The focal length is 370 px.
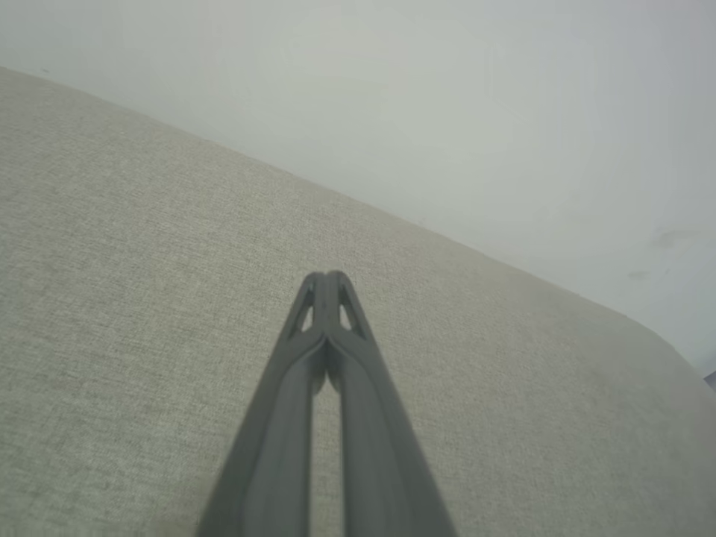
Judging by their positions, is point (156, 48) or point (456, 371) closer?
point (456, 371)

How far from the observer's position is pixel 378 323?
0.280 meters

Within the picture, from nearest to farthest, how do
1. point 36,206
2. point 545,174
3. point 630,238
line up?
point 36,206, point 545,174, point 630,238

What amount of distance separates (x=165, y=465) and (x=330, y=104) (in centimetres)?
51.1

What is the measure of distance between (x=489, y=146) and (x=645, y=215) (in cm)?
35.0

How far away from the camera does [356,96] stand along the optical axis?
535 millimetres

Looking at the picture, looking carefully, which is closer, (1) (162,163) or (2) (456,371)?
(2) (456,371)

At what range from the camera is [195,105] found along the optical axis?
0.531 m

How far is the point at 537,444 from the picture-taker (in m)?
0.266

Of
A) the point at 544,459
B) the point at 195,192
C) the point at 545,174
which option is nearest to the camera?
the point at 544,459

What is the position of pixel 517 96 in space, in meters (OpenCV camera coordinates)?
(0.240, -0.258, 0.547)

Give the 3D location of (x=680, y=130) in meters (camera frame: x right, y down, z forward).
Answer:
(0.526, -0.224, 0.591)

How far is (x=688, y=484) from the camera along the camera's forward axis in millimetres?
318

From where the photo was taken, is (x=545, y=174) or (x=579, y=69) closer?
(x=579, y=69)

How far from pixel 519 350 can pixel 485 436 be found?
0.120 metres

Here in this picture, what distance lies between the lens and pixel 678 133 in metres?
0.594

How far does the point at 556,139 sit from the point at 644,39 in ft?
0.556

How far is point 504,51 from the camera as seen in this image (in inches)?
20.01

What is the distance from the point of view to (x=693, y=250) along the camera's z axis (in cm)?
74.6

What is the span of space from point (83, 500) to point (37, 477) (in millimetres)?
20

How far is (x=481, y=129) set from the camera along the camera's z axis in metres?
0.575

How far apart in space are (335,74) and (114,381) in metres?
0.489

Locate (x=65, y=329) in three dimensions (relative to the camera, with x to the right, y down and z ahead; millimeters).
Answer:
(-146, 31, 173)
